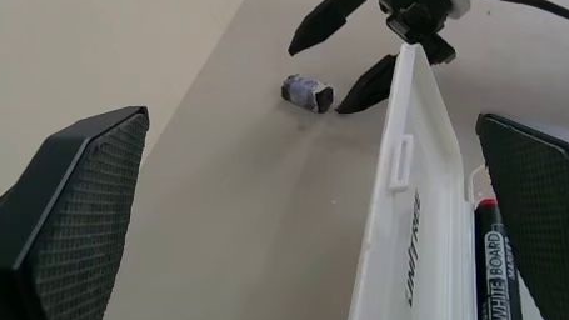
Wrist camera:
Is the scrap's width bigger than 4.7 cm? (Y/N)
N.

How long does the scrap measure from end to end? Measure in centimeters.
Approx. 4.0 cm.

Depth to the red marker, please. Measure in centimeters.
Approx. 21.0 cm.

